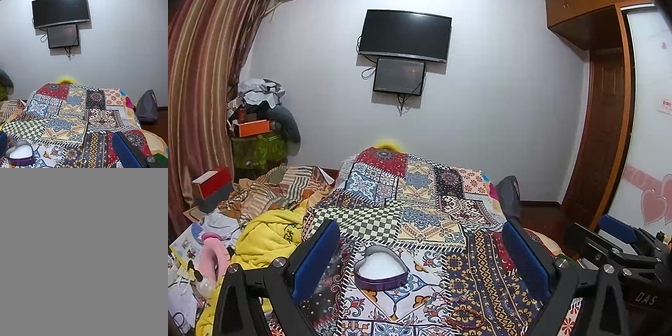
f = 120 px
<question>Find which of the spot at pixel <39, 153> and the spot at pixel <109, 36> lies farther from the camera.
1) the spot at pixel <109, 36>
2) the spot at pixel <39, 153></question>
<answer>1</answer>
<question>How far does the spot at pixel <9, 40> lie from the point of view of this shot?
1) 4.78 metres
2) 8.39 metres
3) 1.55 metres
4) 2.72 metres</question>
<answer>3</answer>
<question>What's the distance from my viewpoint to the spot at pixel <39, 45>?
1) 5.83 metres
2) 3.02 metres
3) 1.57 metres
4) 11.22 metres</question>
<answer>3</answer>
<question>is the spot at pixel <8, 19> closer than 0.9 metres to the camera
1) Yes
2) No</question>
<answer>2</answer>
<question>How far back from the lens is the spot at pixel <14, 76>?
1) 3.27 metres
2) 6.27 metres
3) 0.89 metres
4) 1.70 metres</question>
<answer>4</answer>
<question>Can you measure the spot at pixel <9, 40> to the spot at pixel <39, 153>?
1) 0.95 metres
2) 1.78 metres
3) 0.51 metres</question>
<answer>2</answer>
